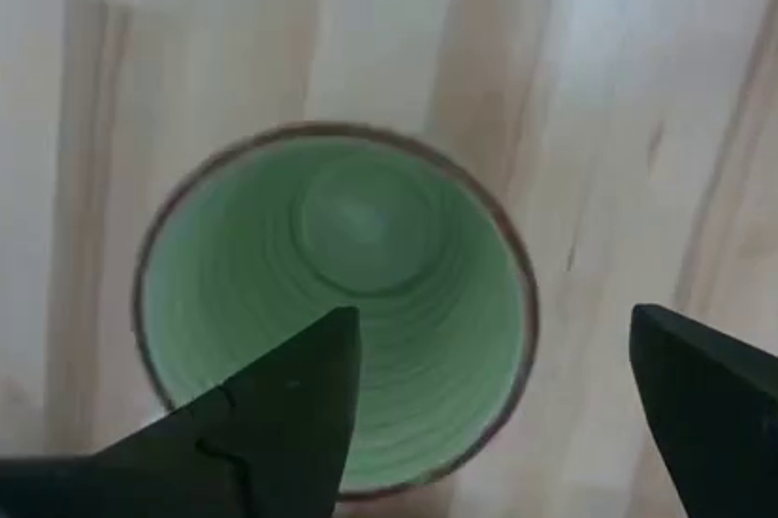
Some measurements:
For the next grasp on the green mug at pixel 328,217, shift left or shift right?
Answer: left
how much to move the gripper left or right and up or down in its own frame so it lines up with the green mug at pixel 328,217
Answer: left: 5.1 cm; down: 2.3 cm
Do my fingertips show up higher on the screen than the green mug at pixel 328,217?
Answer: no
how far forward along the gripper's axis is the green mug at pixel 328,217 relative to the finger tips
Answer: 11.9 cm
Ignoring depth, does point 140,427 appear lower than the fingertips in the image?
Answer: yes
